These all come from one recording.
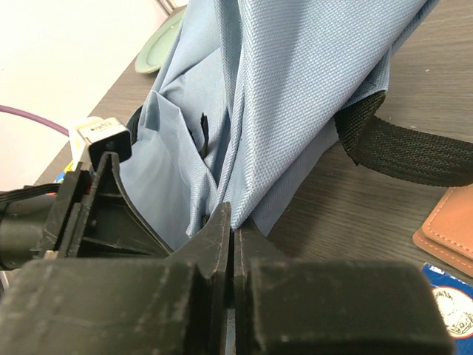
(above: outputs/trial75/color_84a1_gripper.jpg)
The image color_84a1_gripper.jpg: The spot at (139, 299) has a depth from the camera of 3 cm.
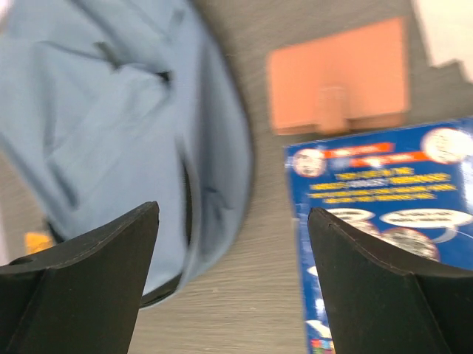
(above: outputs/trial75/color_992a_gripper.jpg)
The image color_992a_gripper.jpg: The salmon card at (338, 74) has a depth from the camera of 23 cm.
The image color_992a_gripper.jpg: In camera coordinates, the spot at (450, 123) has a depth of 19 cm.
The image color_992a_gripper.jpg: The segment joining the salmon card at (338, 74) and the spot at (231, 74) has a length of 12 cm.
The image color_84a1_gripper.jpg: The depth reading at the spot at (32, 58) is 63 cm.
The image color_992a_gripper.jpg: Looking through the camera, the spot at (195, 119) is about 28 cm away.
